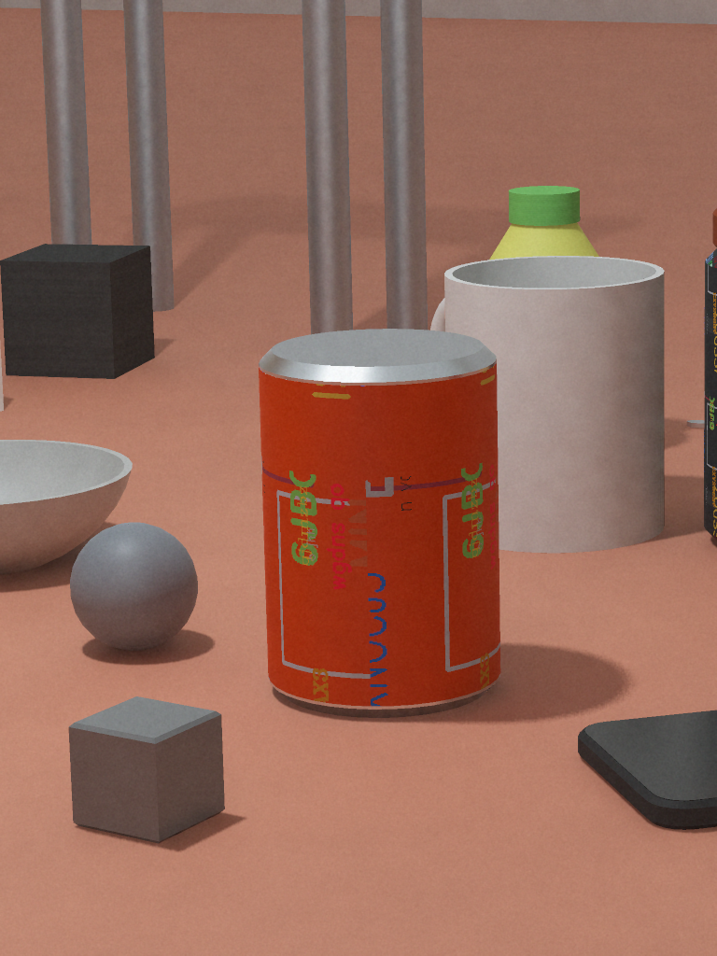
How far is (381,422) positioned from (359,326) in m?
0.719

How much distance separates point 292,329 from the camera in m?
1.563

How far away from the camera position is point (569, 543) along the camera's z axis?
1.068 metres

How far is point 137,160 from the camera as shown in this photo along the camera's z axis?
161.4 centimetres

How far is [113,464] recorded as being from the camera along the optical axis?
3.592 ft

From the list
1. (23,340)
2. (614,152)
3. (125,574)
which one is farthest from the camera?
(614,152)

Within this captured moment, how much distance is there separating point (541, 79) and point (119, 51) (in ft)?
2.430

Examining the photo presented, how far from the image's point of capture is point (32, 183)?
2248mm

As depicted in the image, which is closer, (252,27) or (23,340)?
(23,340)

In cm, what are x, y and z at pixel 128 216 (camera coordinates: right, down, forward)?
(-16.5, -18.8, 204.2)

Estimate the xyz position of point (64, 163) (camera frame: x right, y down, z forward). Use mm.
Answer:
(-160, -172, 1554)

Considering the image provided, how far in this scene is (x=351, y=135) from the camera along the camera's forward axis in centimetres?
254.1

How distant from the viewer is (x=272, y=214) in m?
2.034

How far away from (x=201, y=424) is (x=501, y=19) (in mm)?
2789

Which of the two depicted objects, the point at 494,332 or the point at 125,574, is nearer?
the point at 125,574

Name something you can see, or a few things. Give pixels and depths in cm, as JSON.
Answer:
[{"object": "can", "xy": [381, 521], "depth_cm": 85.8}, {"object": "mug", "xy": [570, 394], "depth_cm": 105.6}]

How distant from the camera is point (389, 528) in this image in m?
0.859

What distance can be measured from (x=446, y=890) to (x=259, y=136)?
1.868 meters
